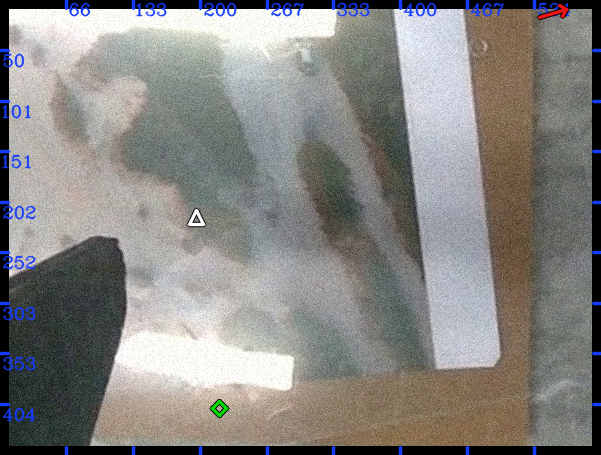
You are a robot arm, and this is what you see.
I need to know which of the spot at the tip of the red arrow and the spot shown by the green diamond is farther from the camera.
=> spot shown by the green diamond
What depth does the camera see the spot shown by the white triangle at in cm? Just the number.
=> 20.7
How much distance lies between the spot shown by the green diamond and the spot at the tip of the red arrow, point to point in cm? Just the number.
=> 13.0
